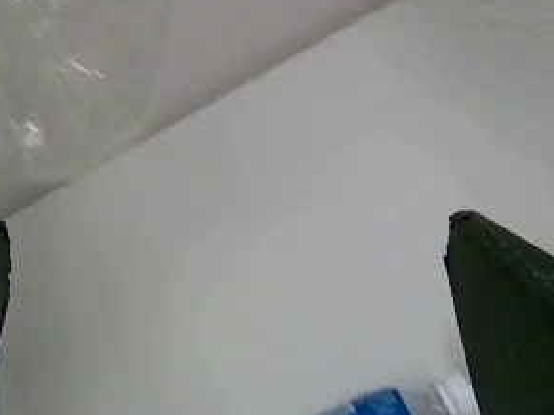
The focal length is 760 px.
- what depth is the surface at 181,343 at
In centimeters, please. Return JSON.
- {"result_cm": 66.6}
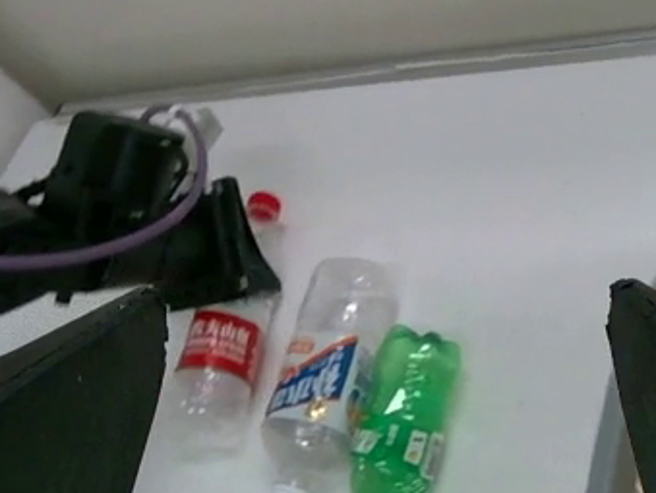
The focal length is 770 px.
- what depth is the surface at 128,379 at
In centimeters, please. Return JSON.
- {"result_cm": 13.5}
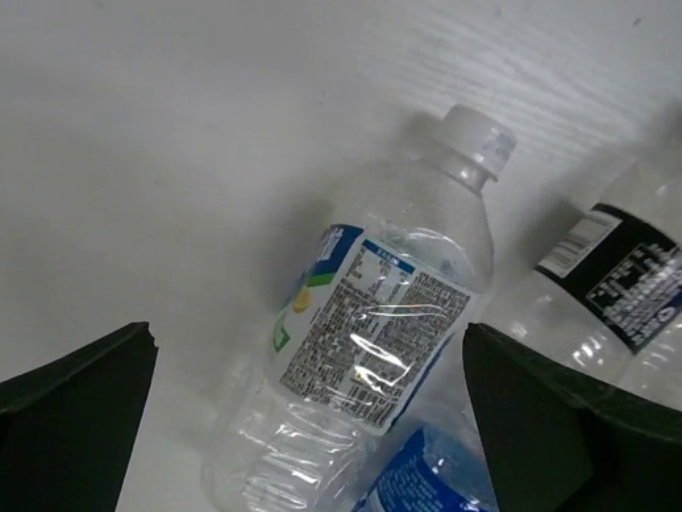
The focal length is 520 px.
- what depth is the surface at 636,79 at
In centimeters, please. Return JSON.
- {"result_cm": 23.9}
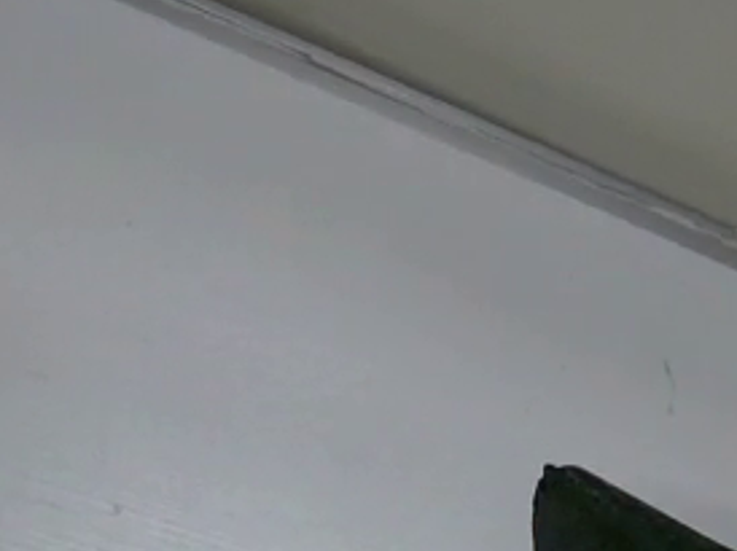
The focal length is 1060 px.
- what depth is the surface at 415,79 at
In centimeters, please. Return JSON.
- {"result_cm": 80.9}
